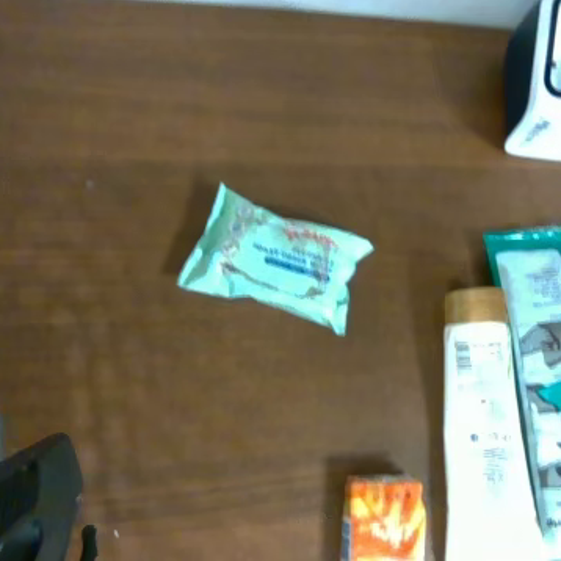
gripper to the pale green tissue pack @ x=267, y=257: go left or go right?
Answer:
Confirmed: left.
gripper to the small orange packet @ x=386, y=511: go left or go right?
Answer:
Confirmed: right.
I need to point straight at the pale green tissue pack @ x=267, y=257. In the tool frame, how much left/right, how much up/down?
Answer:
It's 1.9 in to the left and 3.0 in down in the gripper's frame.
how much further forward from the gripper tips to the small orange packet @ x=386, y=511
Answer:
7.0 in.
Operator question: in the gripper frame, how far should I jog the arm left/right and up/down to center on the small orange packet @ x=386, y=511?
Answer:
To center the small orange packet @ x=386, y=511 on the tool axis, the gripper moves 1.4 in to the right and 9.2 in down.
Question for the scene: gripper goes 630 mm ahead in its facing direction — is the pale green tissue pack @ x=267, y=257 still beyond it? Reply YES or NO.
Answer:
NO.
